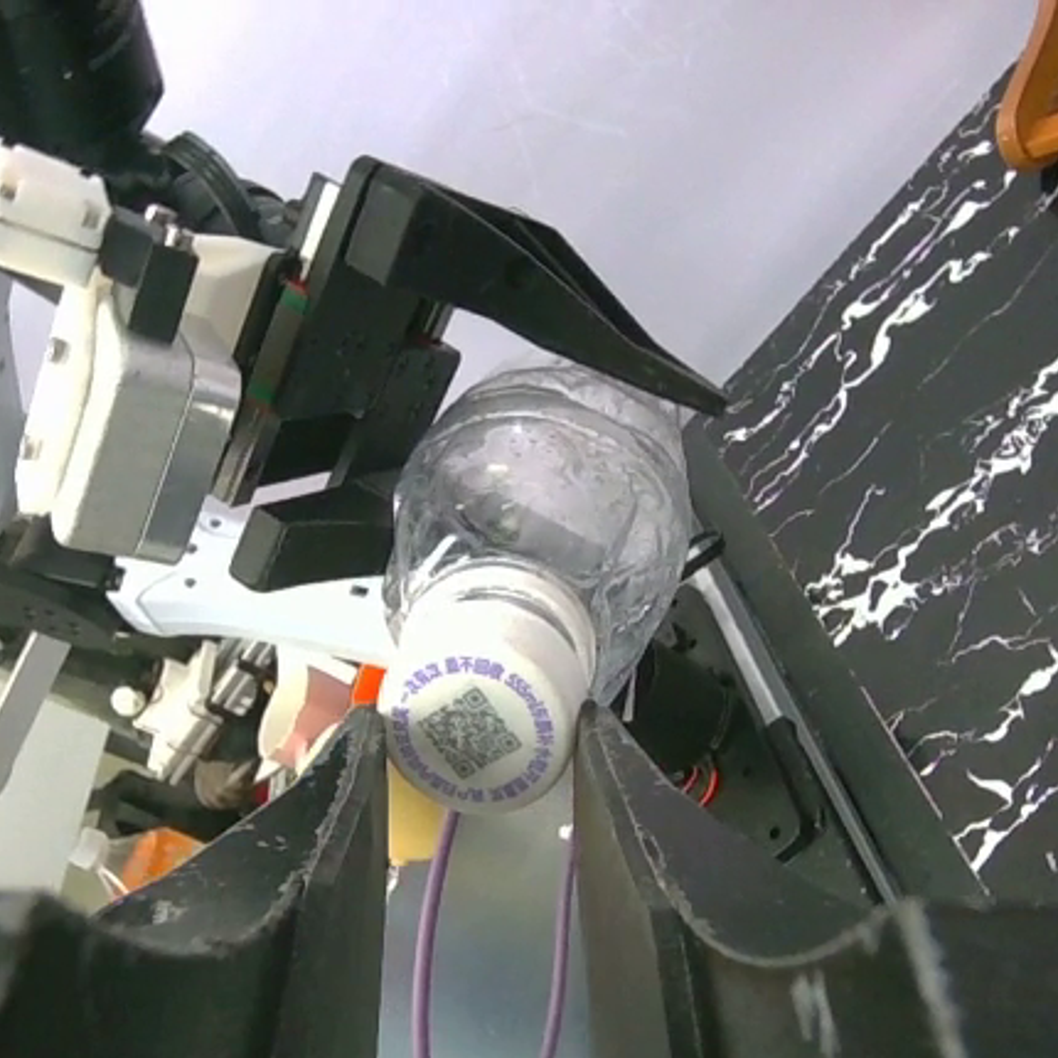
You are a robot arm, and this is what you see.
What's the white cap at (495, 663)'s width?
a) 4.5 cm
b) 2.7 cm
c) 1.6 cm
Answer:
b
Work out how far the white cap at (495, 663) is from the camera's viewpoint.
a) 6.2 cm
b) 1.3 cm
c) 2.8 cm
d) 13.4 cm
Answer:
d
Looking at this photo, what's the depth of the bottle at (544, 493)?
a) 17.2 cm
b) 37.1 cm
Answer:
a
